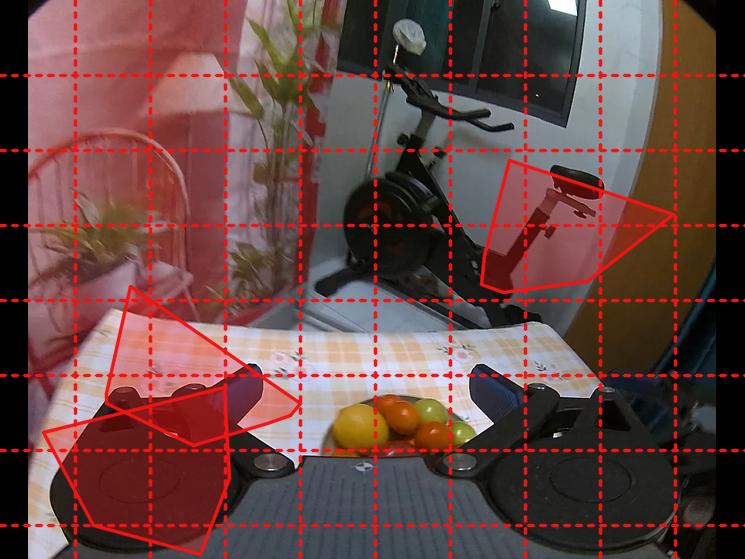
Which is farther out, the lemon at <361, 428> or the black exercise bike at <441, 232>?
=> The black exercise bike.
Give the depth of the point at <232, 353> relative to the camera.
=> Approximately 44.2 cm.
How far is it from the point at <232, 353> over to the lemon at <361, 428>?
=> Approximately 23.6 cm.
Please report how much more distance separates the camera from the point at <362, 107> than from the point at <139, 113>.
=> Approximately 101.4 cm.
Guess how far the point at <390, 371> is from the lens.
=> Approximately 46.8 cm.
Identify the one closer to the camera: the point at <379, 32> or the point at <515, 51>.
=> The point at <515, 51>.
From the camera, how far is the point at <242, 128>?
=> Approximately 61.6 cm.
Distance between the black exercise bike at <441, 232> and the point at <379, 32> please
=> Approximately 121.0 cm.
